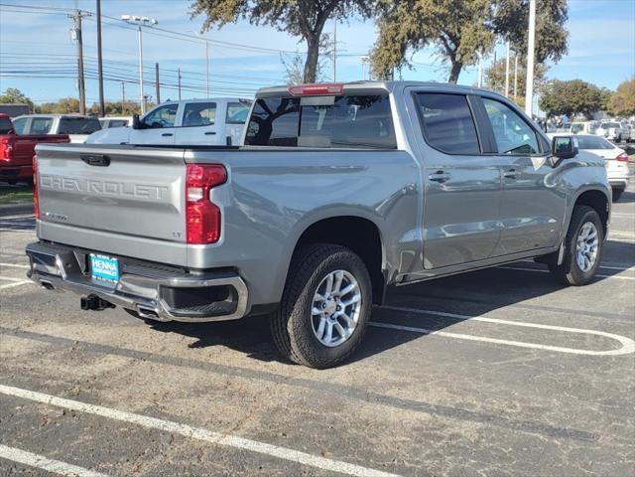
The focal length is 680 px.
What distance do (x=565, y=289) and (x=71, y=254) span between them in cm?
516

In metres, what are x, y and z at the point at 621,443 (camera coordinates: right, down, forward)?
(1.66, 1.12, 3.74)

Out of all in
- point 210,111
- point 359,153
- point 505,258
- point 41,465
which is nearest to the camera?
point 41,465

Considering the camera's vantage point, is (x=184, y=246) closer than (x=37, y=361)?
Yes

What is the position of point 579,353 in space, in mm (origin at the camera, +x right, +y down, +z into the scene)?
(2005, 875, 5227)

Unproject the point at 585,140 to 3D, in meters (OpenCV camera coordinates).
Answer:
(6.79, -2.47, 17.31)

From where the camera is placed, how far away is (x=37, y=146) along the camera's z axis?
4.93 metres

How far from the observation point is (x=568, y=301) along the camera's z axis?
686 centimetres

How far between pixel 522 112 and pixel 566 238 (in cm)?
153

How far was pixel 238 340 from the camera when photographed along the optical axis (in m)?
5.42

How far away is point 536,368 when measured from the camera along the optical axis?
490 cm

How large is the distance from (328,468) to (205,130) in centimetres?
1312

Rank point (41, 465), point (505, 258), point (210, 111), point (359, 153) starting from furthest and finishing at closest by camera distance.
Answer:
1. point (210, 111)
2. point (505, 258)
3. point (359, 153)
4. point (41, 465)

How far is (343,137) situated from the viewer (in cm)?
558

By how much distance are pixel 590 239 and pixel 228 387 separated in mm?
4883

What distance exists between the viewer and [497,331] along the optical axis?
18.9 feet

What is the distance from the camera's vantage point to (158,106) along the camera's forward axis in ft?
54.5

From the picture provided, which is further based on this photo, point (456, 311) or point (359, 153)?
point (456, 311)

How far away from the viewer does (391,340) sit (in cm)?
550

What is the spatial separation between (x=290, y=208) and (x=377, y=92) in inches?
62.5

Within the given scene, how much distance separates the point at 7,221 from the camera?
12383 mm

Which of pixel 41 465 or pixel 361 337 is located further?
pixel 361 337

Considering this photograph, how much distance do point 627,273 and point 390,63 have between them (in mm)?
18728
